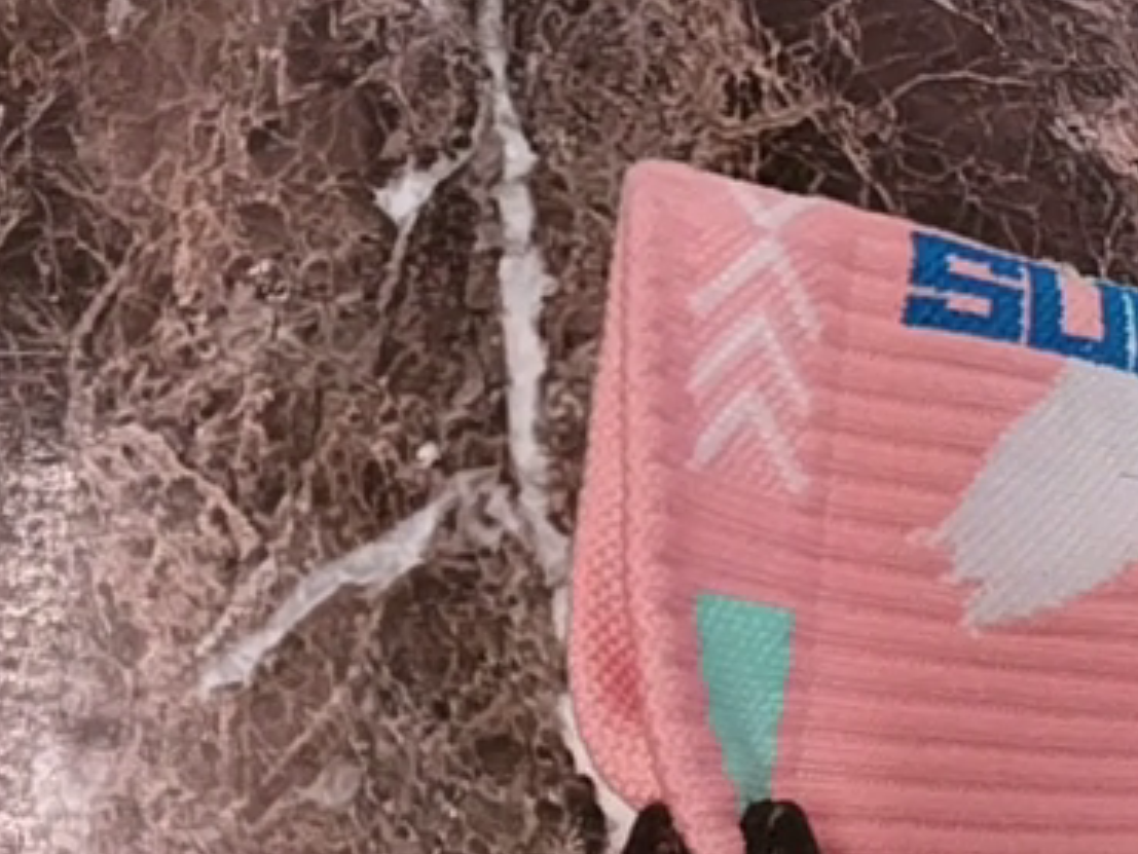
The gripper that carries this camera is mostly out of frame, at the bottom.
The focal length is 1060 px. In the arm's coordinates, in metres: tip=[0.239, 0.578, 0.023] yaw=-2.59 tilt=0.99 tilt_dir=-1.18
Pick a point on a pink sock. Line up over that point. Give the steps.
Pink sock: at (1127, 618)
Spot straight below the gripper: (720, 849)
Error right in the image ≈ 0.049 m
Error up in the image ≈ 0.025 m
Image right, in the arm's axes = (cos(yaw), sin(yaw)) = (cos(-2.59), sin(-2.59)) = (-0.852, -0.524)
Image up, in the arm's axes = (-sin(yaw), cos(yaw)) = (0.524, -0.852)
Move = error right × image right + error up × image up = 0.049 × (-0.852, -0.524) + 0.025 × (0.524, -0.852) = (-0.029, -0.047) m
New position = tip + move = (0.239, 0.578) + (-0.029, -0.047) = (0.210, 0.531) m
Distance to move = √((-0.029)² + (-0.047)²) = 0.055 m
Lined up already (within 0.02 m)? 0.055 ≥ 0.02, so no
